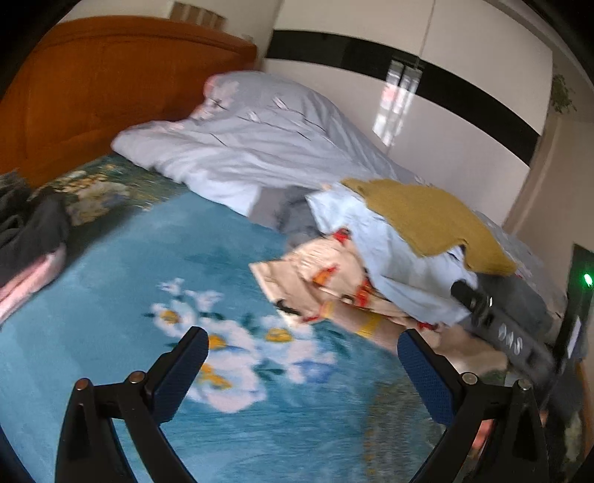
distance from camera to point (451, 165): 117.6 centimeters.
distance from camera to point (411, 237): 31.7 centimeters.
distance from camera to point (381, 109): 118.0 centimeters.
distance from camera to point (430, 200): 36.7 centimeters.
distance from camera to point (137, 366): 17.4 centimeters.
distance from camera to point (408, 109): 111.0 centimeters.
